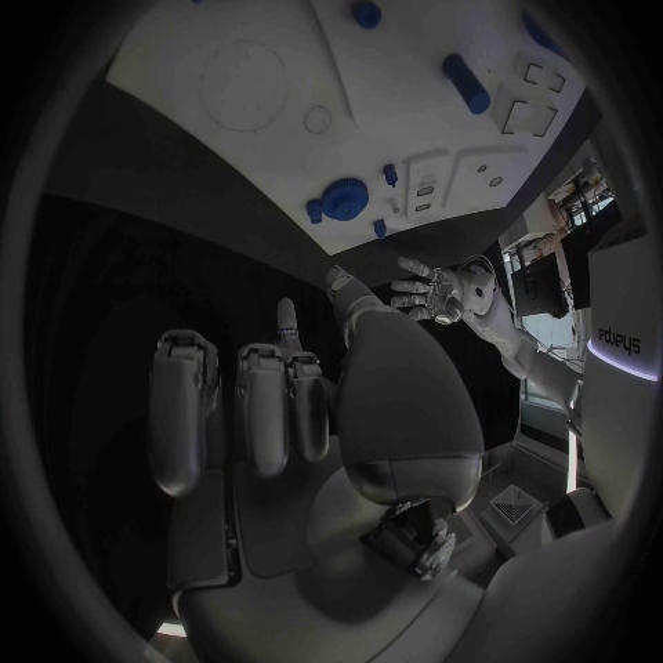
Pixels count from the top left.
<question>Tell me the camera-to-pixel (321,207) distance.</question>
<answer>~21.1cm.</answer>
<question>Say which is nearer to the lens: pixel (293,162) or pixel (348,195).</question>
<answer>Pixel (293,162).</answer>
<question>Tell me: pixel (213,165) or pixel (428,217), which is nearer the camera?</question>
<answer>Pixel (213,165).</answer>
